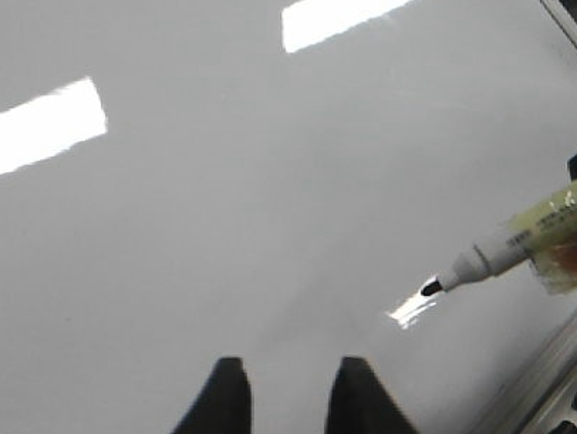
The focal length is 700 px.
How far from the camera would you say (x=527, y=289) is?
41.1 centimetres

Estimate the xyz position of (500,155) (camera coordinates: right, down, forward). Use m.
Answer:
(0.138, -0.040, 0.454)

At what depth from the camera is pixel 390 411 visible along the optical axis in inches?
3.71

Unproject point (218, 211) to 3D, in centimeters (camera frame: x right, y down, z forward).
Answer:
(-3.3, -0.3, 32.4)

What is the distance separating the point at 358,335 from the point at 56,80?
18.1 centimetres

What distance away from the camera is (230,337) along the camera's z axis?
30.4cm

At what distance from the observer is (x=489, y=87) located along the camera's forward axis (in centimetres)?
48.0

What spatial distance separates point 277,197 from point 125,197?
3.06 inches

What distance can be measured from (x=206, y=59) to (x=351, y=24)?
115mm

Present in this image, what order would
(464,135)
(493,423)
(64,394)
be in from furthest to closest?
(464,135) > (493,423) > (64,394)

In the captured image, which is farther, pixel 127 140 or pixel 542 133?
pixel 542 133

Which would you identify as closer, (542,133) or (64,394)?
(64,394)

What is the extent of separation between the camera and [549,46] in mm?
547

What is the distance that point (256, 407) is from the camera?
29.6 centimetres

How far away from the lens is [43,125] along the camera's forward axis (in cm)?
29.7

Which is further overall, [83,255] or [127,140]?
[127,140]

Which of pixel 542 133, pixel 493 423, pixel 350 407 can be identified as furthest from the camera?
pixel 542 133

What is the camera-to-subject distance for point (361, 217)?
0.37 m

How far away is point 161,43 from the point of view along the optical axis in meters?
0.34

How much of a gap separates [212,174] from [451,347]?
0.499ft

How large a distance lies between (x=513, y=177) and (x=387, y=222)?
0.394 feet

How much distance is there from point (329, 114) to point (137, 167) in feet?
0.40

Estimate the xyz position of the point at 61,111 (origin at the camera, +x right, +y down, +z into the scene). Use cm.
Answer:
(-9.8, -4.5, 30.4)
